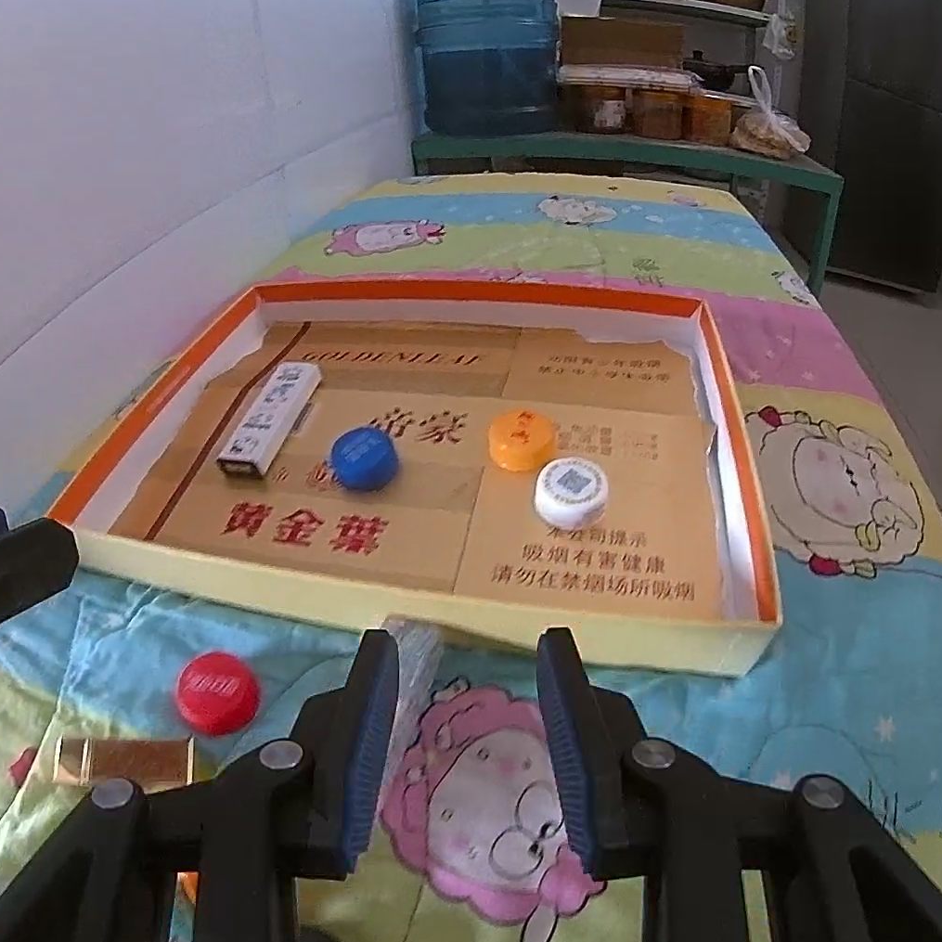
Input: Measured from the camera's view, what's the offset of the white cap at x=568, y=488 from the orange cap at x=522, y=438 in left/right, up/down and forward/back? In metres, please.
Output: right: 0.017 / down: 0.022 / back: 0.022
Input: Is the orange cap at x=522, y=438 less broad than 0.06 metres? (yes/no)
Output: yes
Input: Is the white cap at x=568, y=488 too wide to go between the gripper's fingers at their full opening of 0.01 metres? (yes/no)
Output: yes
